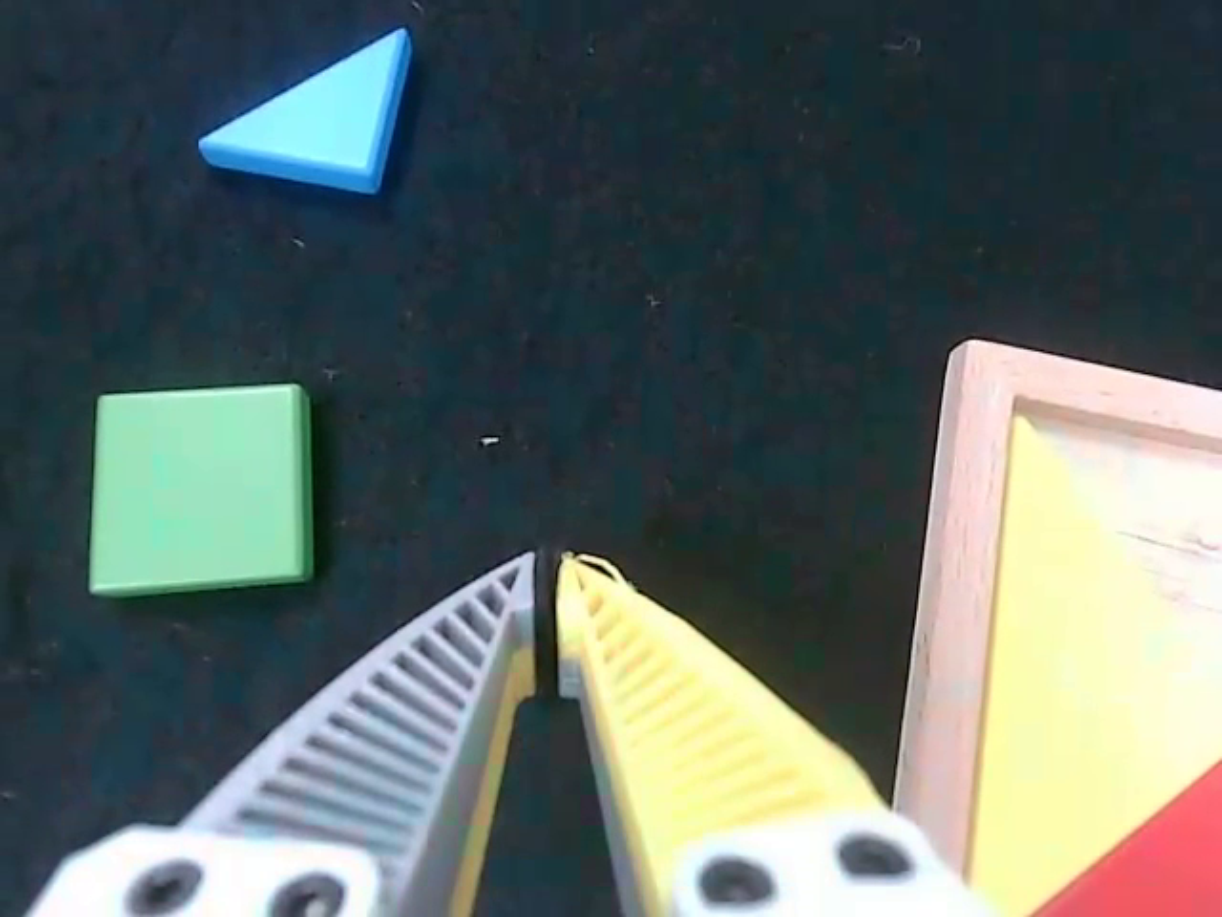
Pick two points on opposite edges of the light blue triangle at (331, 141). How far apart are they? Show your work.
Actual size ≈ 2.5 cm
Edge pixels: (300, 84), (359, 191)
Apparent size = √((359 - 300)² + (191 - 84)²) = 122 px
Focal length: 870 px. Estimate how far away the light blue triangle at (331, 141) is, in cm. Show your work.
Depth = focal length · actual size / apparent size = 870 · 2.5 / 122 = 17.8 cm
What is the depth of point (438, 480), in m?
0.16
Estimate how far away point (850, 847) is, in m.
0.07
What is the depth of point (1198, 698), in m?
0.16
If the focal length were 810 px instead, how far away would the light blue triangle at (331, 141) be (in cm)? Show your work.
Depth = focal length · actual size / apparent size = 810 · 2.5 / 122 = 16.6 cm
